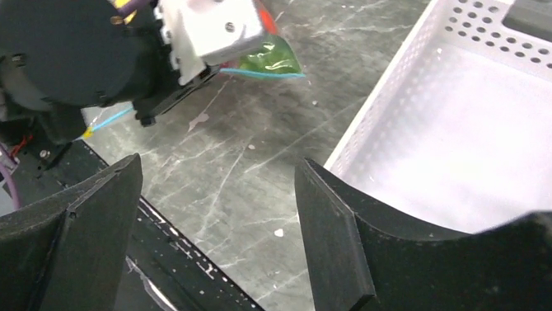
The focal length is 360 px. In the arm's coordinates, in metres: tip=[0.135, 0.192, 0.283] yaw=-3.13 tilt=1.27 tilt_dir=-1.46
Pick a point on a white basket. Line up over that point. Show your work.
White basket: pixel (455, 148)
Where the gripper would land: (301, 227)
Offset right in the image ≈ 0.167 m
Offset up in the image ≈ 0.075 m
Image right, in the arm's axes = (cos(yaw), sin(yaw)) = (cos(-3.13), sin(-3.13)) = (-1.000, -0.012)
Image up, in the arm's axes = (-sin(yaw), cos(yaw)) = (0.012, -1.000)
Move = offset right × image right + offset up × image up = 0.167 × (-1.000, -0.012) + 0.075 × (0.012, -1.000) = (-0.166, -0.077) m
Goal = tip + move = (0.135, 0.192) + (-0.166, -0.077) = (-0.031, 0.115) m
Distance to move = √((-0.166)² + (-0.077)²) = 0.183 m
Lined up already (within 0.02 m)? 0.183 ≥ 0.02, so no
